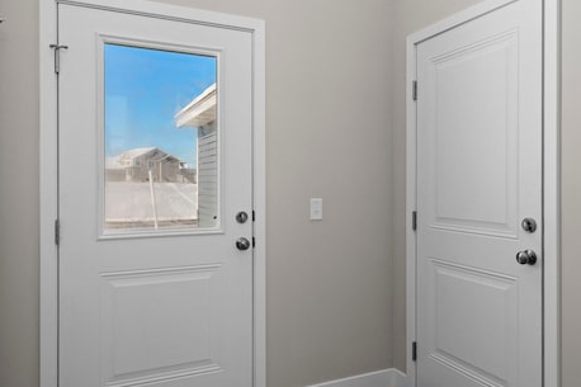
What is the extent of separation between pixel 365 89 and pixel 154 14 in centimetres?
121

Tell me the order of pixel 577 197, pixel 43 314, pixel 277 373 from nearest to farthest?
pixel 577 197
pixel 43 314
pixel 277 373

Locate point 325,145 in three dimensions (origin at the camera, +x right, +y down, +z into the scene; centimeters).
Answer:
(19, -27, 262)

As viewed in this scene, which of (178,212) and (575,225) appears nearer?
(575,225)

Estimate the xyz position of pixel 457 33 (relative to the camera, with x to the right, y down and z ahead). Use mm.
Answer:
(822, -788, 2291)

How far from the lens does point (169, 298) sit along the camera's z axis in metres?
2.31

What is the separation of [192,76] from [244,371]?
1511mm

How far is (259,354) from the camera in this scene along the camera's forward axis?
8.15ft

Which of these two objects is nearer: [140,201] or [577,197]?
[577,197]

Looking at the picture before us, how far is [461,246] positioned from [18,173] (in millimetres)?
2030

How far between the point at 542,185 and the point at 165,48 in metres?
1.78

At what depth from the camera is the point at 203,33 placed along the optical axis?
91.6 inches

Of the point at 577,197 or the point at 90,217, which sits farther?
the point at 90,217

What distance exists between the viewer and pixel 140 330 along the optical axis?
7.41 ft

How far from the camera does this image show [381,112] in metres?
2.75

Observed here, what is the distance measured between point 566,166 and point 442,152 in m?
0.70

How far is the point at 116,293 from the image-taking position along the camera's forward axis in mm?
2216

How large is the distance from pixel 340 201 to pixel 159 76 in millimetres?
1163

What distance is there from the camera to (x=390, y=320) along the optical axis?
2825mm

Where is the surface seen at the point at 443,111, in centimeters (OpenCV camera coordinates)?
(78, -42, 240)

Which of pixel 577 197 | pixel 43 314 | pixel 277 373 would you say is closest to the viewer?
pixel 577 197

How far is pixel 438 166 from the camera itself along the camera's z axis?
8.03 ft

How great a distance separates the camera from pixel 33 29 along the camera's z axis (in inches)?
79.7
